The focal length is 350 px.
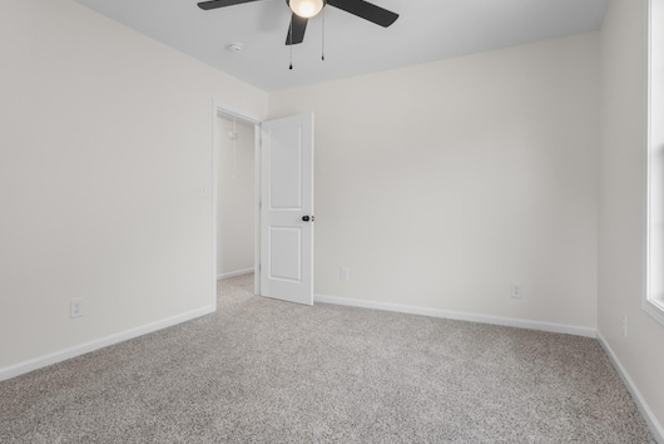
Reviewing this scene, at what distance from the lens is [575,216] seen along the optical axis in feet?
9.51

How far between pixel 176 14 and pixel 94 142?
1108 mm

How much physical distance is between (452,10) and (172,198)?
2697mm

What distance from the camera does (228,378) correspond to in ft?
6.92

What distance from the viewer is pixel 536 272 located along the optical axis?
3.04 metres

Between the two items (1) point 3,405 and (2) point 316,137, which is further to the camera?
(2) point 316,137

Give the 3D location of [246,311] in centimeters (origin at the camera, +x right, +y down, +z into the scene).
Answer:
(-86, 89, 350)

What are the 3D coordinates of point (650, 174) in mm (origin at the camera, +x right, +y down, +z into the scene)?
(1516, -227, 1730)

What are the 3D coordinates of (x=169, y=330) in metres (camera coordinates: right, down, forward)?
(-1.38, 0.92, 2.96)

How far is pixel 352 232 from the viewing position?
12.5 ft

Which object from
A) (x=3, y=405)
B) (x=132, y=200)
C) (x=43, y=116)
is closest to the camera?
(x=3, y=405)

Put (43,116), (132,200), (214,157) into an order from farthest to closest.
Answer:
(214,157)
(132,200)
(43,116)

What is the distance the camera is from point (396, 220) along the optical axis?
11.7 feet

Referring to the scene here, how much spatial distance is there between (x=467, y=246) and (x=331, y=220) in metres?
1.42

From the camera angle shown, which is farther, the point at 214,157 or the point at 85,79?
the point at 214,157

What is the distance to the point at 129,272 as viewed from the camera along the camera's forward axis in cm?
275

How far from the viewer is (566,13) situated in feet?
8.27

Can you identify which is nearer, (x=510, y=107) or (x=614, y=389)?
(x=614, y=389)

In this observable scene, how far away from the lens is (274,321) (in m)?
3.19

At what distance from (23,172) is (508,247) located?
364cm

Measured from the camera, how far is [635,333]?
6.32 feet

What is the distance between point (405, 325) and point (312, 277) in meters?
1.10

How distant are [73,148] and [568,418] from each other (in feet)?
10.9
